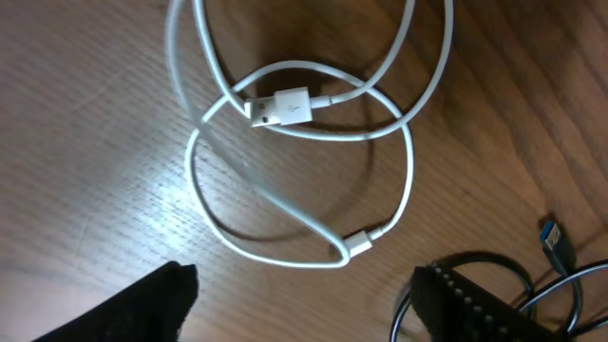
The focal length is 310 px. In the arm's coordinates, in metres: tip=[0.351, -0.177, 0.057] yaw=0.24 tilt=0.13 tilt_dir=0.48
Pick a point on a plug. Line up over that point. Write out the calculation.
Plug: pixel (281, 109)
Going straight down, the gripper lands at: (288, 185)
Error right in the picture ≈ -0.003 m
Error up in the picture ≈ 0.041 m
Picture right, in the arm's axes = (cos(yaw), sin(yaw)) = (cos(0.24), sin(0.24)) = (0.971, 0.238)
Picture up, in the arm's axes = (-sin(yaw), cos(yaw)) = (-0.238, 0.971)
Move = error right * picture right + error up * picture up = -0.003 * (0.971, 0.238) + 0.041 * (-0.238, 0.971) = (-0.013, 0.039) m
Goal = tip + move = (0.351, -0.177) + (-0.013, 0.039) = (0.338, -0.138) m
Distance to move = sqrt((-0.013)^2 + 0.039^2) = 0.041 m
Lined up before moving (within 0.02 m)? 0.041 >= 0.02, so no
